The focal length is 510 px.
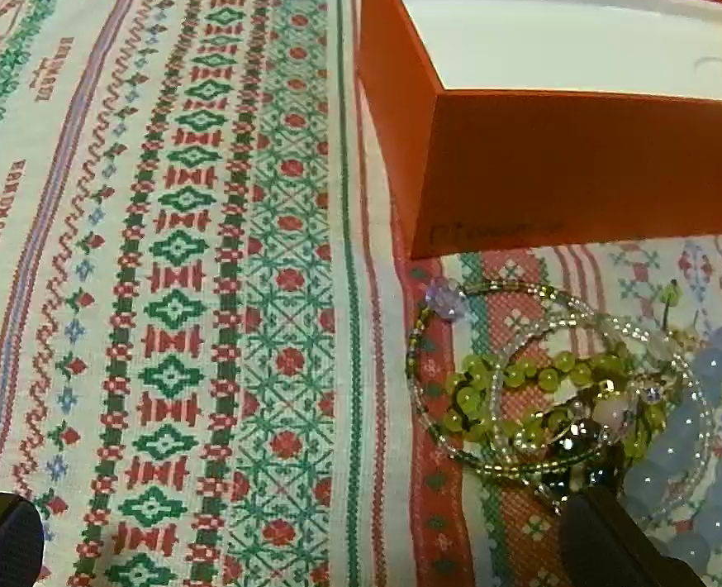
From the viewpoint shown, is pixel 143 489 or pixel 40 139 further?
pixel 40 139

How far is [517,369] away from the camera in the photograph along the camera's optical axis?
0.570 feet

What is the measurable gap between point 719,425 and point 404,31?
0.529 ft

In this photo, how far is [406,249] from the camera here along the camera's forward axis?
19.5cm

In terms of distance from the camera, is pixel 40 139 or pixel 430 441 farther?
pixel 40 139

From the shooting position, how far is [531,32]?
208mm

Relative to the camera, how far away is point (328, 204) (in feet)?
0.661

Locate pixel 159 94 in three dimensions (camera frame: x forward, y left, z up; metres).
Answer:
(0.235, 0.086, 0.087)

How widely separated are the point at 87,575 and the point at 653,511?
0.530 feet

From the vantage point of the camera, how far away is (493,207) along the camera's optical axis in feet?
0.606

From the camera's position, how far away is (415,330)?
0.179m

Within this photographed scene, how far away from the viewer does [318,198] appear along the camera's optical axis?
0.202 m

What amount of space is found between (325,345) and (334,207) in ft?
0.170

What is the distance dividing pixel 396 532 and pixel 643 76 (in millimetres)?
187

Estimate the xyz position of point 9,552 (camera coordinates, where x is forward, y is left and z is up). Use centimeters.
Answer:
(9.2, 6.8, -5.1)

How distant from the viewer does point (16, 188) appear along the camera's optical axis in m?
0.207

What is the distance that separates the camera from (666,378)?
6.76 inches

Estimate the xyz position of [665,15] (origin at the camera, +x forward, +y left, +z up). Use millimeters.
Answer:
(225, -144, 128)

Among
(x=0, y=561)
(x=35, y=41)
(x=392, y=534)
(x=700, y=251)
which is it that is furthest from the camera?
(x=35, y=41)

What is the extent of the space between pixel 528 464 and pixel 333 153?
0.128m

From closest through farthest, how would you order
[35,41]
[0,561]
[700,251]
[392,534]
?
1. [0,561]
2. [392,534]
3. [700,251]
4. [35,41]

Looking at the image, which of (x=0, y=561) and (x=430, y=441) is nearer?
(x=0, y=561)
